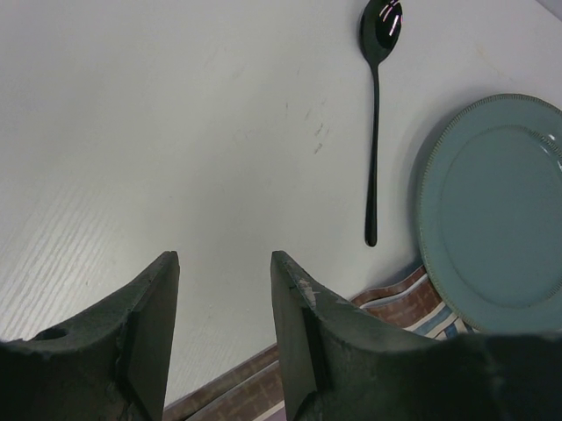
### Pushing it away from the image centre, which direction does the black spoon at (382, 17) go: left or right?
Right.

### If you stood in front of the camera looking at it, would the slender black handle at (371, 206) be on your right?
No.

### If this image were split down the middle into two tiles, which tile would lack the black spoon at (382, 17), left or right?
Left.

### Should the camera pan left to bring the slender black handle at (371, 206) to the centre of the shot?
No.

